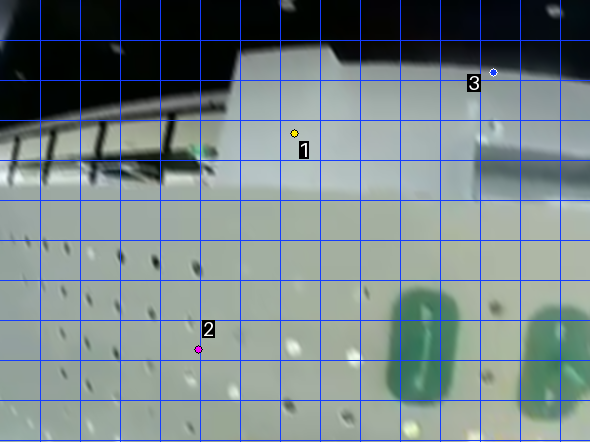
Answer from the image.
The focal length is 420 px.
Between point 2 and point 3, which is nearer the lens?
Point 2.
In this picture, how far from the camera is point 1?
2.78 m.
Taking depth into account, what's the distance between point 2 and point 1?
2.68 m.
